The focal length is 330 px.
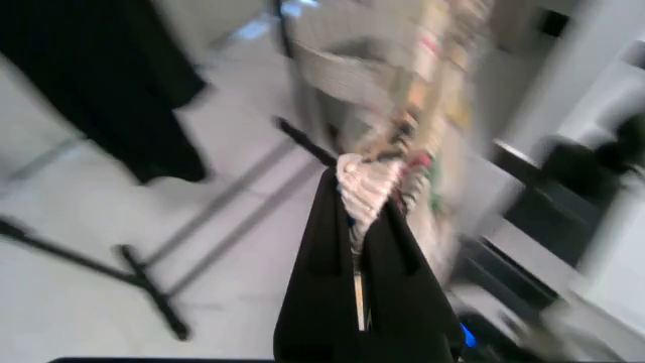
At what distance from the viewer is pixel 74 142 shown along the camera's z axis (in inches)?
53.28

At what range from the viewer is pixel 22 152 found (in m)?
1.27

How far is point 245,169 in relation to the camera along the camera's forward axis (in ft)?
4.01

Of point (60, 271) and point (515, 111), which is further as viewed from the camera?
point (515, 111)

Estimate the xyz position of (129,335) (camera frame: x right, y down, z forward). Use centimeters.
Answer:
(-56.6, 45.1, 96.7)

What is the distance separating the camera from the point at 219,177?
3.987ft

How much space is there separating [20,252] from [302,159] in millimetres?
1037

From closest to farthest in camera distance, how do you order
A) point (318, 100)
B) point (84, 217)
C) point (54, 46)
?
point (54, 46) < point (318, 100) < point (84, 217)

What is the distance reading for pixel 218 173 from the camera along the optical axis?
1.23 meters

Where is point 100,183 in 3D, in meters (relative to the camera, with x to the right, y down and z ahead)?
(-0.845, -0.003, 1.252)

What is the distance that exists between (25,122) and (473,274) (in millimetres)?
1556

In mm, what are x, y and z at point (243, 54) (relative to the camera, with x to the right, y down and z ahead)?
(-361, -607, 1541)

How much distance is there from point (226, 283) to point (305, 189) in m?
0.41

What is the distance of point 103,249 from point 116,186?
0.25 metres

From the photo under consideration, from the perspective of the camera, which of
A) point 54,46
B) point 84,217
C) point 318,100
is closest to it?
point 54,46

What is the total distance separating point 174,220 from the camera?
3.754 feet

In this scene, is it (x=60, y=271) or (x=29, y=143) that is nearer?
(x=60, y=271)

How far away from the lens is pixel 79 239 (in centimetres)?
114.2

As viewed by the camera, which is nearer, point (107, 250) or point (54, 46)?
point (54, 46)

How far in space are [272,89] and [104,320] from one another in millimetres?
1034

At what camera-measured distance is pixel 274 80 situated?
144.1 cm

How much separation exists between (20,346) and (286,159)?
0.99m

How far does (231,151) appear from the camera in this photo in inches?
50.03
